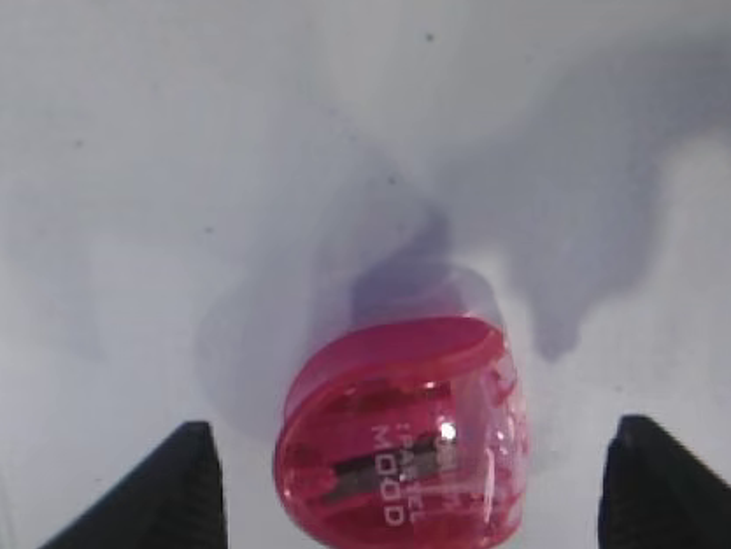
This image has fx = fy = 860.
Range to the glossy pink translucent pencil sharpener near <400, 444>? Reply in plain English.
Answer:
Its depth is about 13.4 cm.
Compared with the spot at pixel <88, 544>, is the spot at pixel <202, 90> farther from the camera?
Answer:
Yes.
